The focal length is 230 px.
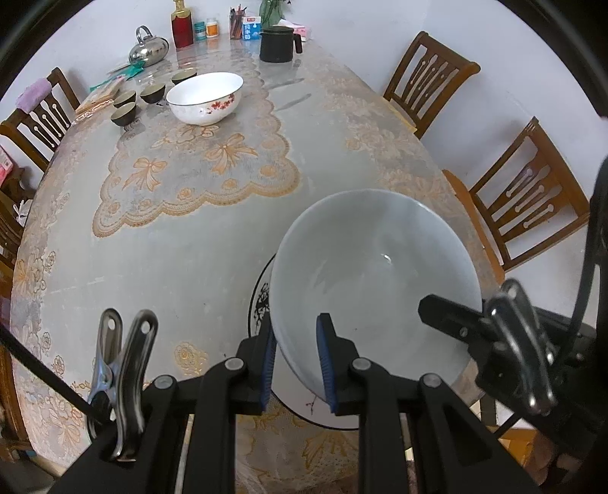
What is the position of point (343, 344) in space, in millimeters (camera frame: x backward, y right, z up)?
(-91, 20, -35)

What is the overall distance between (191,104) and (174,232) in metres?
0.185

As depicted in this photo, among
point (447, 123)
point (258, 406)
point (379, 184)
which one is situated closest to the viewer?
point (258, 406)

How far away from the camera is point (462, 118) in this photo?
69.0 centimetres

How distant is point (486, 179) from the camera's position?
1.982 ft

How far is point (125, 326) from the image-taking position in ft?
0.641

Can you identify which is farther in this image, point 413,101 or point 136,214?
point 413,101

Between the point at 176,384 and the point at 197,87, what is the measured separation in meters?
0.438

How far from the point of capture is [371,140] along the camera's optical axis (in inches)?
13.36

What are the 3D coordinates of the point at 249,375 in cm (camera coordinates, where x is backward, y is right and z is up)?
(-7.5, -1.6, -4.2)

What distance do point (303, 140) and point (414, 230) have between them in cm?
25.2

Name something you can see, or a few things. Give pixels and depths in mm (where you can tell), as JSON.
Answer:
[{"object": "lace-covered table", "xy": [198, 171]}, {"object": "large white bowl", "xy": [374, 274], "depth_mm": 156}, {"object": "steel kettle", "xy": [148, 47]}, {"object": "black jug", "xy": [279, 41]}, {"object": "black-rimmed white plate", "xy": [262, 300]}, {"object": "red bottle", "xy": [182, 25]}]

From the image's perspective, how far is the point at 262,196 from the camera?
0.271 m

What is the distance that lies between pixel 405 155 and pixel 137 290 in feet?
1.437

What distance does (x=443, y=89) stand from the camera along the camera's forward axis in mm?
628

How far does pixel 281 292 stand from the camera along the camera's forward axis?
112 mm

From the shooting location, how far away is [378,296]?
0.156 m

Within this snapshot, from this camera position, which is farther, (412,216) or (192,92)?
(192,92)
